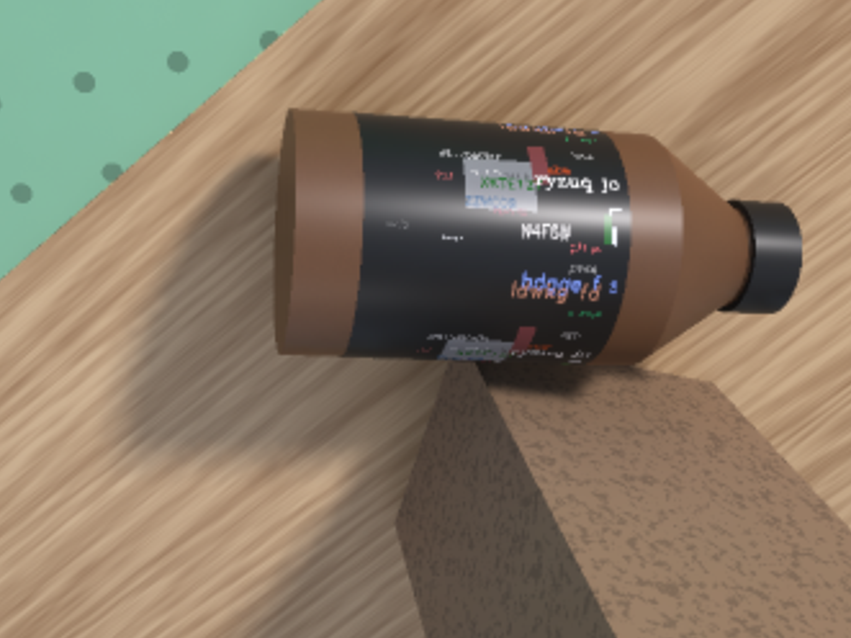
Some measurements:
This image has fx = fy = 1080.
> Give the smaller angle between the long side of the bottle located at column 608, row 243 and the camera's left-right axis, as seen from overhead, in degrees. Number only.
7
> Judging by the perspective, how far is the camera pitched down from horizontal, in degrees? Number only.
64
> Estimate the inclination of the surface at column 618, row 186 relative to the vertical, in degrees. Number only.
41
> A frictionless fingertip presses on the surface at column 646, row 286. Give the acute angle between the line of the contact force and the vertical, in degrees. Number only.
3
